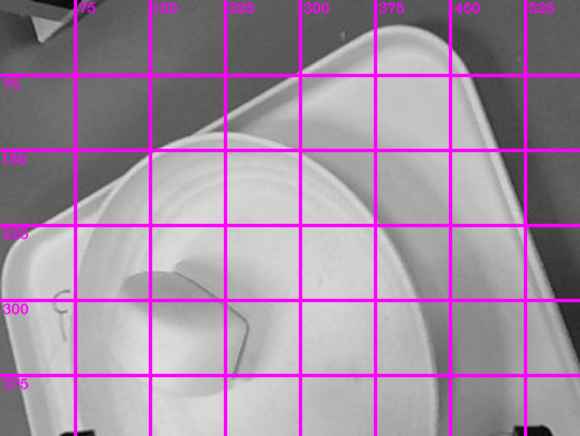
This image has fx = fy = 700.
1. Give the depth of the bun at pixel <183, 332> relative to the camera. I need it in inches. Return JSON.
{"value_in": 11.1}
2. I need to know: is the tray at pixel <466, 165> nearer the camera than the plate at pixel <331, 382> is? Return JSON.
{"value": true}
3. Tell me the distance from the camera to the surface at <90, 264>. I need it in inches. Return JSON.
{"value_in": 13.1}
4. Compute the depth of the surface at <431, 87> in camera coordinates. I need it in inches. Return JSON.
{"value_in": 10.1}
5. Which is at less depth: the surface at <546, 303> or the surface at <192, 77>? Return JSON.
{"value": "surface at <546, 303>"}
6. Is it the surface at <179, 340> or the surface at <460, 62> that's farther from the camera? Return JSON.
{"value": "surface at <179, 340>"}
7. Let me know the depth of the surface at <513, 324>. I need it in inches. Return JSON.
{"value_in": 9.6}
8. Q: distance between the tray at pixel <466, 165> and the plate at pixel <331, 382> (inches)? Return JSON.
{"value_in": 4.2}
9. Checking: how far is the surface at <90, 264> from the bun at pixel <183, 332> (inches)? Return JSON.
{"value_in": 2.9}
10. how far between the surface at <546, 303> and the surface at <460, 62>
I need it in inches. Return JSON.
{"value_in": 3.5}
